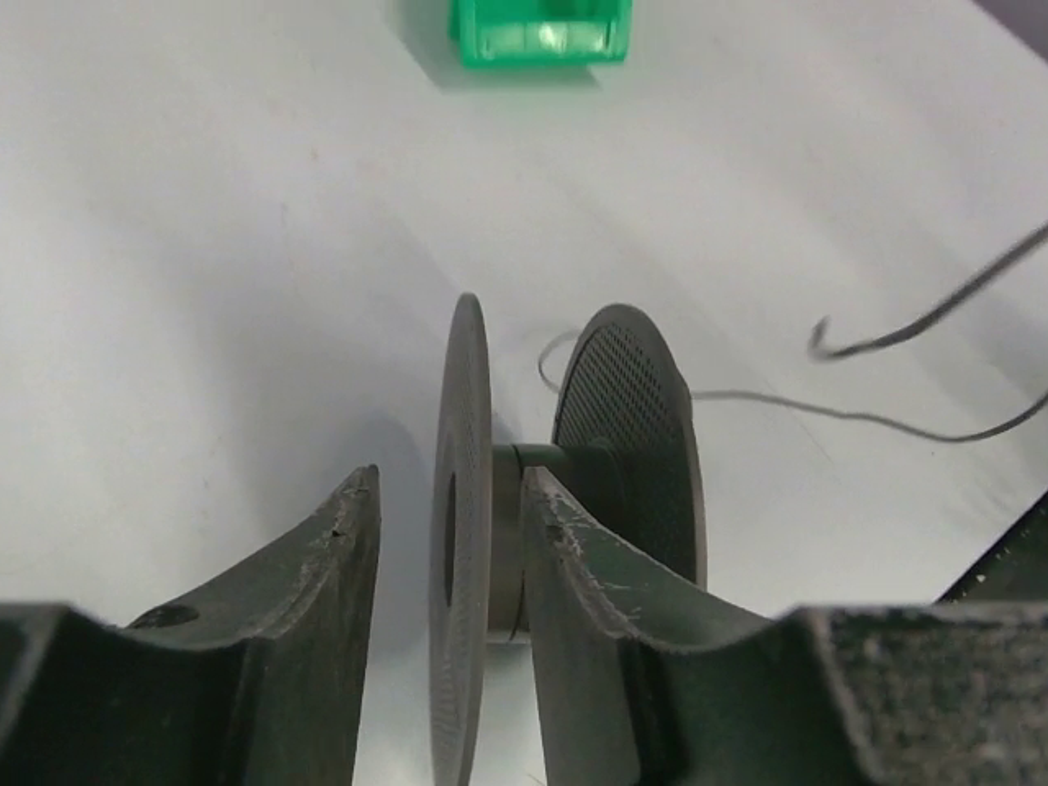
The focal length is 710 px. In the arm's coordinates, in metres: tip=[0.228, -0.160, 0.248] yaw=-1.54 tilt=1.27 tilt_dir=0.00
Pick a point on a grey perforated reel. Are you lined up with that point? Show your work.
Grey perforated reel: at (634, 392)
Where the gripper would land if lowered straight down: (412, 609)
Error right in the image: about 0.069 m
Error up in the image: about 0.054 m
Image right, in the arm's axes = (cos(yaw), sin(yaw)) = (cos(-1.54), sin(-1.54)) = (0.031, -1.000)
Image up, in the arm's axes = (-sin(yaw), cos(yaw)) = (1.000, 0.031)
Move = error right * image right + error up * image up = 0.069 * (0.031, -1.000) + 0.054 * (1.000, 0.031) = (0.056, -0.067) m
Target = tip + move = (0.228, -0.160) + (0.056, -0.067) = (0.284, -0.227) m
Distance to move = sqrt(0.056^2 + (-0.067)^2) = 0.087 m
Lined up (within 0.02 m)? 0.087 >= 0.02, so no
